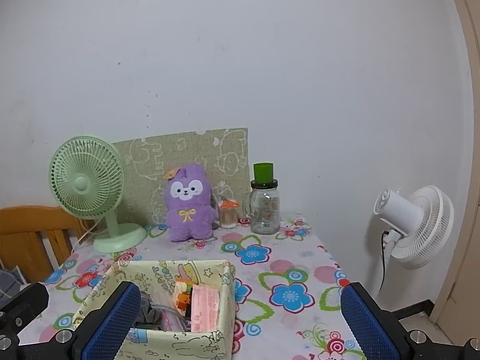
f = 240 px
Determine the physical width of the purple plush toy at pixel (192, 216).
1. 5.4 cm
2. 8.2 cm
3. 12.4 cm

3.

Between the box at pixel (150, 351) and the purple plush toy at pixel (192, 216), which is at greater depth?
1. the box
2. the purple plush toy

2.

If I'm looking through this camera, how far away is the white fan at pixel (421, 219)?
1. 40.7 cm
2. 62.7 cm

2.

